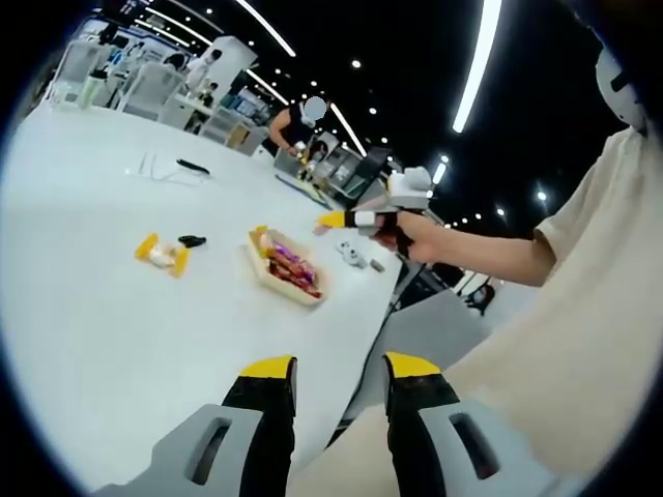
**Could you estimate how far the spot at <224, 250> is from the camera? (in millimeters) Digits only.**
366

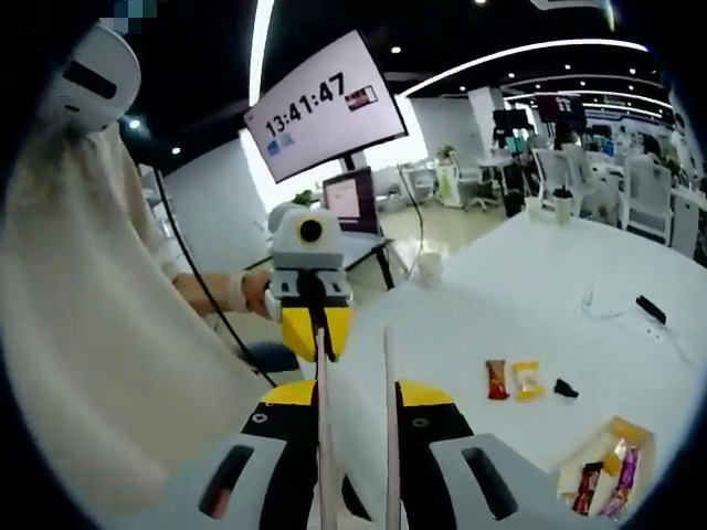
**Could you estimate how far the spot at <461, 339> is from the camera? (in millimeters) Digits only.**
434

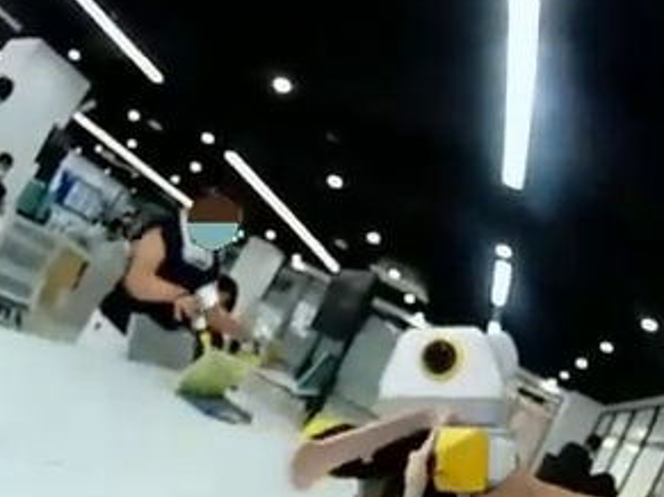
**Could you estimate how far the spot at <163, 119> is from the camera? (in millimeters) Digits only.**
5529

